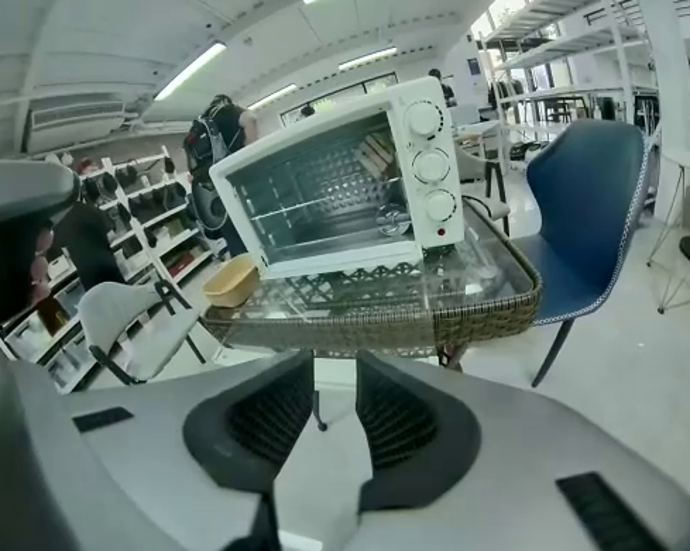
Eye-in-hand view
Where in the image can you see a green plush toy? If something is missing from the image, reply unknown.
unknown
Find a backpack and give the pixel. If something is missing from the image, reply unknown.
(219, 145)
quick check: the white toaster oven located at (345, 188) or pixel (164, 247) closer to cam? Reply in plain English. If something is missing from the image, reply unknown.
The white toaster oven located at (345, 188) is closer.
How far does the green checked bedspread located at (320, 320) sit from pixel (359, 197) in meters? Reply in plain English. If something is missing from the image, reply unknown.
unknown
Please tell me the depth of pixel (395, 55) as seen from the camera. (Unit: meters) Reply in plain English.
Approximately 3.14 m.
